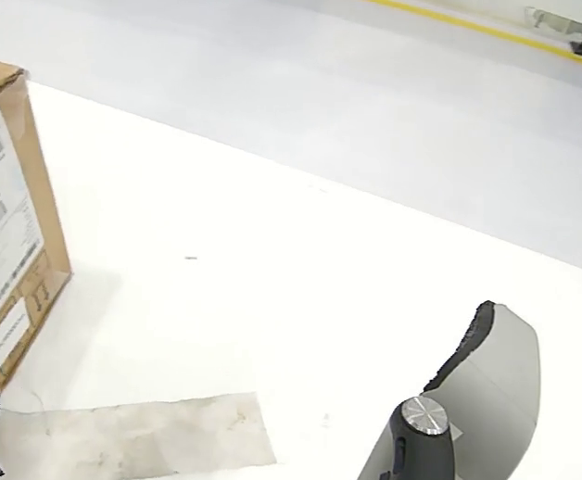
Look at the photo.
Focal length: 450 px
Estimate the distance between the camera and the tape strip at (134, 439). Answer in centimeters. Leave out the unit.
25
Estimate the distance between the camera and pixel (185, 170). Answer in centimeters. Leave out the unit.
42
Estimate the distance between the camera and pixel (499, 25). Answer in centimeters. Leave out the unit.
266
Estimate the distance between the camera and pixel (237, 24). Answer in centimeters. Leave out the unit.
216
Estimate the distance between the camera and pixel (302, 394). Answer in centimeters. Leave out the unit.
30
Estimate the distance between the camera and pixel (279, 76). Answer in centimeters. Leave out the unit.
195
